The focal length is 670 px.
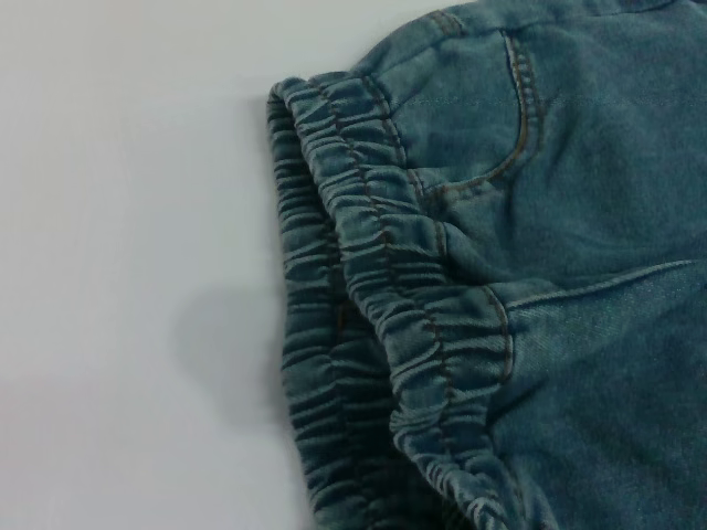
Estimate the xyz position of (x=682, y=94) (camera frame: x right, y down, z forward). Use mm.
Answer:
(157, -82, 318)

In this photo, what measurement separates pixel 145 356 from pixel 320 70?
0.486ft

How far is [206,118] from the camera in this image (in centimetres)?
28.0

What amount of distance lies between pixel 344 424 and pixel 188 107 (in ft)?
0.483

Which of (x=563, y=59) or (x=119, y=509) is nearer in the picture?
(x=119, y=509)

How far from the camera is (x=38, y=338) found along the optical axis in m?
0.229

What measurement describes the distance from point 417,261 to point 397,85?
84 mm

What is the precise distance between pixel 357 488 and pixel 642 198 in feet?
0.557

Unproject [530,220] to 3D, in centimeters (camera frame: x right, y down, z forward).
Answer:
(7.4, -1.9, 27.0)

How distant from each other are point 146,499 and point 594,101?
24.6 cm

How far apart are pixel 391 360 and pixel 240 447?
0.057m

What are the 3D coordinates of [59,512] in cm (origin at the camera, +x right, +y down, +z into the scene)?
(-8.7, 7.4, 20.6)

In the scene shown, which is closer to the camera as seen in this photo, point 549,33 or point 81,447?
point 81,447

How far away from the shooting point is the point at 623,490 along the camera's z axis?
0.768 feet

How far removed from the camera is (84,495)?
0.686 feet

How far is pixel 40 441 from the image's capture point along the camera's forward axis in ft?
0.704

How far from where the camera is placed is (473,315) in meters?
0.232

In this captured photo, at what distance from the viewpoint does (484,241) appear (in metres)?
0.260

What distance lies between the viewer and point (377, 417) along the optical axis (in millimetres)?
227

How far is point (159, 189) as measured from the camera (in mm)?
262

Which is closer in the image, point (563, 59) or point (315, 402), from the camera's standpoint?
point (315, 402)
